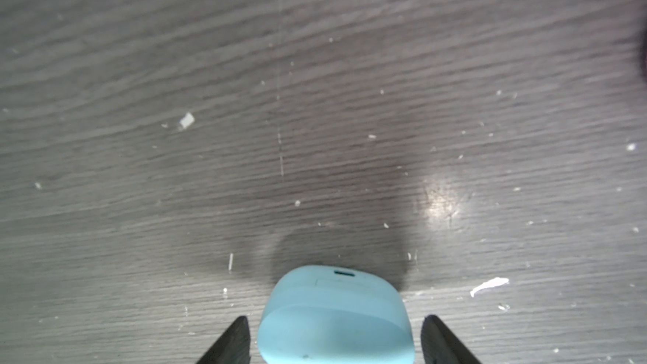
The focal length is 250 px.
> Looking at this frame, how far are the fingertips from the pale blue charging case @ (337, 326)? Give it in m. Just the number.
0.010
